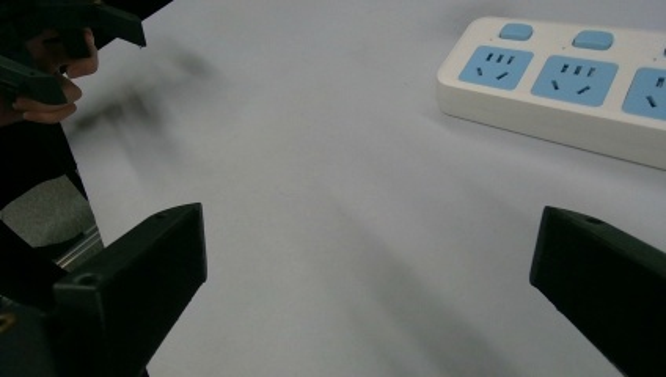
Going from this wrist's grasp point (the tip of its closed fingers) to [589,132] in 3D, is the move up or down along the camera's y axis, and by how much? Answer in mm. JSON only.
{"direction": "up", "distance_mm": 38}

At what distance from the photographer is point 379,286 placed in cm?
18.8

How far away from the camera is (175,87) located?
14.34 inches

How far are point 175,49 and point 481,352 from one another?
1.433 ft

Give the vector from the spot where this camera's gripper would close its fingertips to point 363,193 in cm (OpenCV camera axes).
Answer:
(1.2, -0.5, 10.9)

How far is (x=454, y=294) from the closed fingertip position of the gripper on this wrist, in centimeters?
9.3

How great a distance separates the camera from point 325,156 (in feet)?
0.814

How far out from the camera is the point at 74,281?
5.7cm

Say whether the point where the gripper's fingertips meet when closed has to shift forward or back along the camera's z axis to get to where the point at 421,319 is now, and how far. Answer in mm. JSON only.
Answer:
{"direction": "forward", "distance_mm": 60}

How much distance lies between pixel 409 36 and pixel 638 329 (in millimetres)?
272

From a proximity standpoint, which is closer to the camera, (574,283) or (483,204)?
(574,283)

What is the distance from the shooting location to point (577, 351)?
14.7 cm

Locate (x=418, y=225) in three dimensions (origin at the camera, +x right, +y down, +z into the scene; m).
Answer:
(0.051, 0.021, 0.199)

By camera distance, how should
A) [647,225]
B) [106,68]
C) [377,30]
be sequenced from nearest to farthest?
[647,225], [377,30], [106,68]

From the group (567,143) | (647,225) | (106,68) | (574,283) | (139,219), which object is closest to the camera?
(574,283)

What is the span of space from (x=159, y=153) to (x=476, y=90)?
27.0 centimetres

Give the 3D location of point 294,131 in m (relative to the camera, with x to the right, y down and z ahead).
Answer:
(-0.029, -0.047, 0.272)

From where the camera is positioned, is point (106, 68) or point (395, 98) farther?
point (106, 68)

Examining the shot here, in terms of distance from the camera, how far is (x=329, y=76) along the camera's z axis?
295 millimetres

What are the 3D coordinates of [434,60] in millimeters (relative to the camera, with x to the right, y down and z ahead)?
(80, -101, 265)

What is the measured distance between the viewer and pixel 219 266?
8.95 inches

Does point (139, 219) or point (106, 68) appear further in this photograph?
point (106, 68)

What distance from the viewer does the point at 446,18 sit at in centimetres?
28.7

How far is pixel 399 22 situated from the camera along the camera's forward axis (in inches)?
11.91

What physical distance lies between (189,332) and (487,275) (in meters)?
0.177

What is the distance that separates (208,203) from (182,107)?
0.435ft

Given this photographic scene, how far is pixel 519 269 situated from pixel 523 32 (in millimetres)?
146
